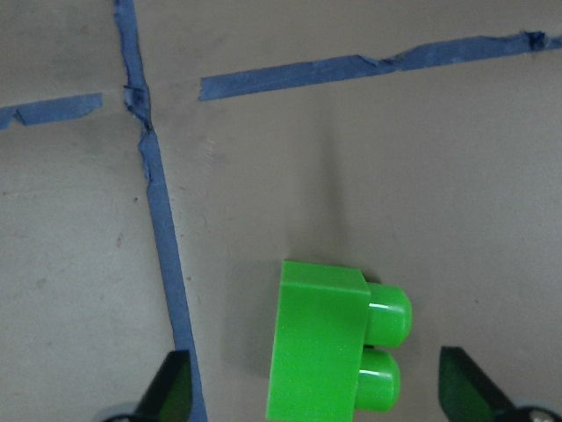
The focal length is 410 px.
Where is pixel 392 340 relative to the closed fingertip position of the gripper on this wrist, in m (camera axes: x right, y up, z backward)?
(0.036, 0.002, -0.017)

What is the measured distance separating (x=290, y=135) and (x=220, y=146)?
33 millimetres

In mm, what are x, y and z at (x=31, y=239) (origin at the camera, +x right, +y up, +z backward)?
(-125, -14, -202)

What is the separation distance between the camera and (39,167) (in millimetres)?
196

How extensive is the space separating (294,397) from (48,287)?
134 mm

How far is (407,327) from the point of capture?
0.176 m

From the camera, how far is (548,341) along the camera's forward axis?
20.1 centimetres

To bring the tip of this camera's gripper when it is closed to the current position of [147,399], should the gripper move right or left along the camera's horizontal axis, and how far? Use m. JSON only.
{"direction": "left", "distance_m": 0.049}

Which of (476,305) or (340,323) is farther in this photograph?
(476,305)

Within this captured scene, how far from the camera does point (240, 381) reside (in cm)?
21.1

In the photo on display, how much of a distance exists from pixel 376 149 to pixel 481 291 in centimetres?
8.6

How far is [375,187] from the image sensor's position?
0.627ft

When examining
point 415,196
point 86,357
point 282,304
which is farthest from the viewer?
point 86,357

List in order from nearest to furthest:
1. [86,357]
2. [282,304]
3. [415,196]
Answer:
[282,304], [415,196], [86,357]

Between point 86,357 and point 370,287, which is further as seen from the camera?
point 86,357

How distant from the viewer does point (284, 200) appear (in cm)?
19.4

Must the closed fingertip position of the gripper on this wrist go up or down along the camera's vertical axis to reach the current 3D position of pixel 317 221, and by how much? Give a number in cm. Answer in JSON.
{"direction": "up", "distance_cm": 5.3}

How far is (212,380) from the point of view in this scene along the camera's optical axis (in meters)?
0.211

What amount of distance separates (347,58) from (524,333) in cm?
15.8

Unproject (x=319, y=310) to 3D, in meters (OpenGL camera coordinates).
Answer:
(0.015, -0.041, -0.168)

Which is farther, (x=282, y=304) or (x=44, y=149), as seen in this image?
(x=44, y=149)

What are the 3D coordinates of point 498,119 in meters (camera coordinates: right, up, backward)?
(0.097, 0.041, -0.184)

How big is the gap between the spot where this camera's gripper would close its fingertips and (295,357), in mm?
13

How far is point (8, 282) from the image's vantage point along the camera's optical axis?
0.206m

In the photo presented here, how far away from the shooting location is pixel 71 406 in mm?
217

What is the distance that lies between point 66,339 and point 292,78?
0.174 meters

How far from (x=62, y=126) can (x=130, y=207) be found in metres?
0.049
